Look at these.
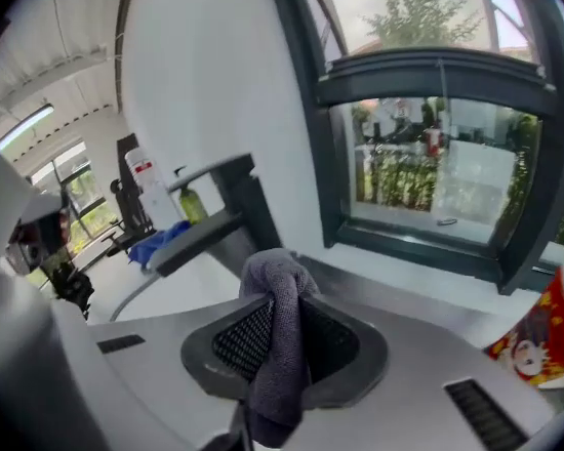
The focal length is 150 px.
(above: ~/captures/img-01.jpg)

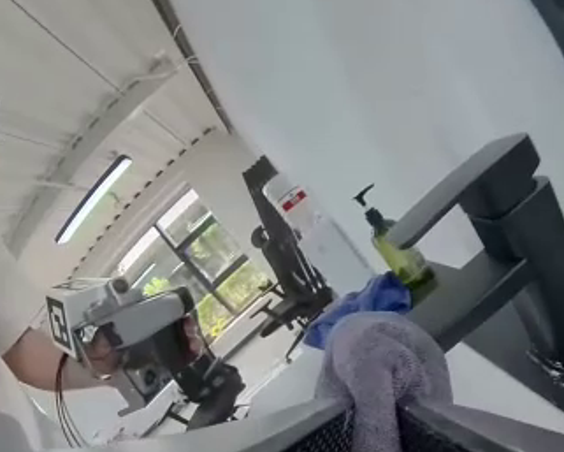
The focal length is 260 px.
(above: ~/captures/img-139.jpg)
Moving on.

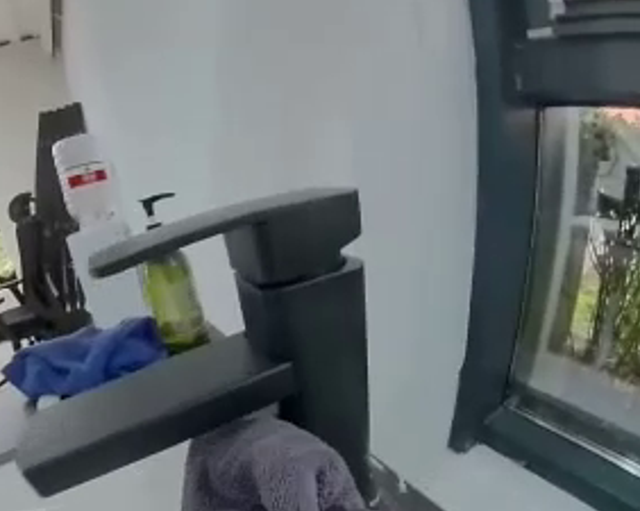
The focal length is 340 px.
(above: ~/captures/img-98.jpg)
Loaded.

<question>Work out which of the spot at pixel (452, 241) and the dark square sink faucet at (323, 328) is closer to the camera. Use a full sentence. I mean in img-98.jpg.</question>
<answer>In the depth comparison of the spot at pixel (452, 241) and the dark square sink faucet at (323, 328), the closer one is the dark square sink faucet at (323, 328).</answer>
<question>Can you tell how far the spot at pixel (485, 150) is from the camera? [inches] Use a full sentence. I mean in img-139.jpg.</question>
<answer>The picture puts the spot at pixel (485, 150) at a depth of 4.9in.</answer>
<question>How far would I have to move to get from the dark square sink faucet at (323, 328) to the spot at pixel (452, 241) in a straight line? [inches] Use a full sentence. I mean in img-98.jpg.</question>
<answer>The dark square sink faucet at (323, 328) and the spot at pixel (452, 241) are 14.0in apart.</answer>
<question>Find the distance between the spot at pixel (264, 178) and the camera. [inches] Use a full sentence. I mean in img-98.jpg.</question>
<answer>The spot at pixel (264, 178) is at a depth of 17.9in.</answer>
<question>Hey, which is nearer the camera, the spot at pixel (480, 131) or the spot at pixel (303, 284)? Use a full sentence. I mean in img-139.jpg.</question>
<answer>Of the two, the spot at pixel (480, 131) and the spot at pixel (303, 284), the one nearest the camera is the spot at pixel (480, 131).</answer>
